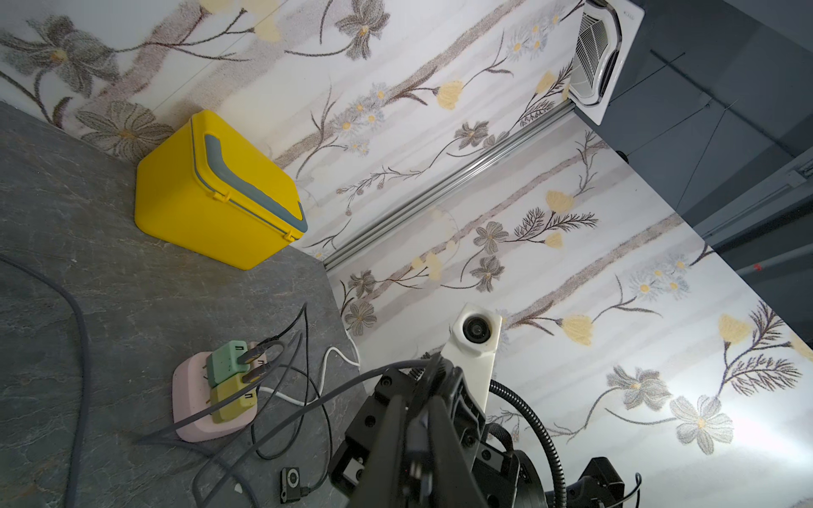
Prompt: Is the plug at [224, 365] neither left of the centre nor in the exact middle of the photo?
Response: no

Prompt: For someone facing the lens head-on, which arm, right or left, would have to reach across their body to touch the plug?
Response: left

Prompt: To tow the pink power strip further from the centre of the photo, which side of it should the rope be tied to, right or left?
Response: left

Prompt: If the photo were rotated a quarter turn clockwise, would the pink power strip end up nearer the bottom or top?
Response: top

